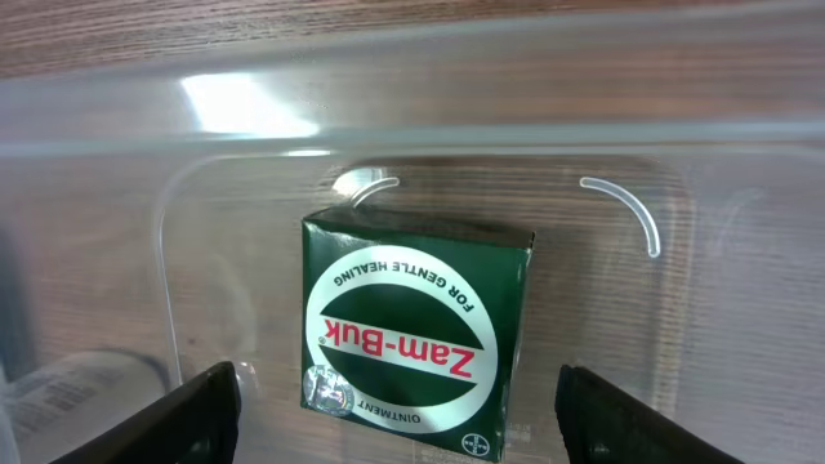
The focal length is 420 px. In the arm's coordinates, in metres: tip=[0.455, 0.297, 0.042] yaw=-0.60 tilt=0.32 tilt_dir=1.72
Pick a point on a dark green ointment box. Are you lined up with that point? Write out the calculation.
Dark green ointment box: at (417, 277)
Spot straight below the gripper: (423, 347)
Gap right in the image: about -0.002 m
Gap up in the image: about 0.019 m
Image right, in the arm's axes = (cos(yaw), sin(yaw)) = (cos(-0.60), sin(-0.60)) = (0.825, -0.565)
Image up, in the arm's axes = (-sin(yaw), cos(yaw)) = (0.565, 0.825)
Move = gap right * image right + gap up * image up = -0.002 * (0.825, -0.565) + 0.019 * (0.565, 0.825) = (0.009, 0.017) m
Target = tip + move = (0.455, 0.297) + (0.009, 0.017) = (0.464, 0.314) m
Length of the move = sqrt(0.009^2 + 0.017^2) = 0.019 m
Lined up (within 0.02 m)? 0.019 < 0.02, so yes
